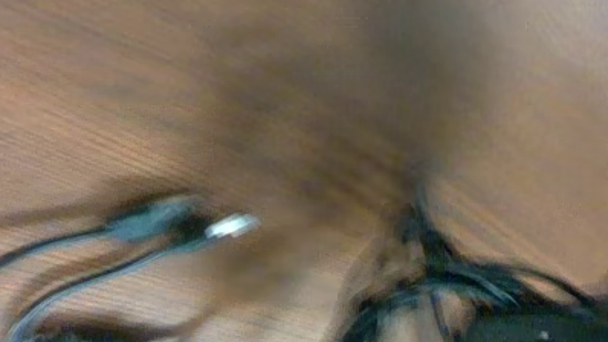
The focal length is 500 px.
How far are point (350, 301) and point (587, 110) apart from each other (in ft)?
0.85

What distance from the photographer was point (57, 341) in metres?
0.09

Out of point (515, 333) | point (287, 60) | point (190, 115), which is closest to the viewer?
point (515, 333)

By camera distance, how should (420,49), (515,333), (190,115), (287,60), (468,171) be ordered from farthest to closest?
1. (468,171)
2. (420,49)
3. (287,60)
4. (190,115)
5. (515,333)

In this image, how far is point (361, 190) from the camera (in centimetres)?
24.9

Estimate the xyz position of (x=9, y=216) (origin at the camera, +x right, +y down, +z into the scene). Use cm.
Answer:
(-9.6, 1.5, 16.2)

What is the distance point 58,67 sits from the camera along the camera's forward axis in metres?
0.17

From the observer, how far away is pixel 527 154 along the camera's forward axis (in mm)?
333

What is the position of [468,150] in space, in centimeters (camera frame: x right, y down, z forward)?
(9.8, -1.2, 29.5)

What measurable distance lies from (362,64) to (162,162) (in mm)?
110

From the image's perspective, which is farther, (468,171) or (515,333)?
(468,171)

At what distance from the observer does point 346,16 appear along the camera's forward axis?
235mm

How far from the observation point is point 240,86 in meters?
0.21

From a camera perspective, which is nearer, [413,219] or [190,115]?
[190,115]

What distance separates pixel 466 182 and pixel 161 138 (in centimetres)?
18.8

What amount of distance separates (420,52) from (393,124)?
4.3 centimetres

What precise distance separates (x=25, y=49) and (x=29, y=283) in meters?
0.08

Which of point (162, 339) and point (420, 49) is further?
point (420, 49)

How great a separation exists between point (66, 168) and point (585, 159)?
36.8cm

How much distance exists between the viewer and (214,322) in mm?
207

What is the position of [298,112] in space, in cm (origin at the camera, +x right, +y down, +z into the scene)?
(-0.2, -2.6, 22.4)

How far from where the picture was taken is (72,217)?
17.3 cm

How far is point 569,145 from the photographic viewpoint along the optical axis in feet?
1.20
